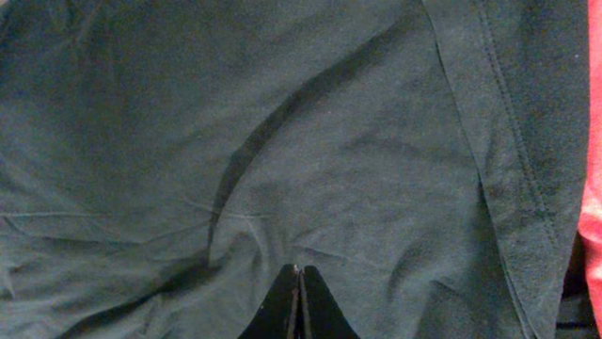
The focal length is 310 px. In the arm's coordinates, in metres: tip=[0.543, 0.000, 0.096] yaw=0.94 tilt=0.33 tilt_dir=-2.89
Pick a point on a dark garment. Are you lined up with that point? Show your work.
Dark garment: pixel (243, 137)
Where the gripper would land: (340, 190)
Offset right in the picture ≈ -0.064 m
Offset up in the picture ≈ 0.032 m
Picture right, in the arm's axes = (cos(yaw), sin(yaw)) = (cos(0.94), sin(0.94)) = (0.590, 0.808)
Picture up, in the arm's axes = (-sin(yaw), cos(yaw)) = (-0.808, 0.590)
Move = offset right * picture right + offset up * picture up = -0.064 * (0.590, 0.808) + 0.032 * (-0.808, 0.590) = (-0.064, -0.033) m
Goal = tip + move = (0.543, 0.000) + (-0.064, -0.033) = (0.479, -0.033) m
Distance to move = sqrt((-0.064)^2 + (-0.033)^2) = 0.072 m
Lined up (within 0.02 m)? 0.072 >= 0.02, so no
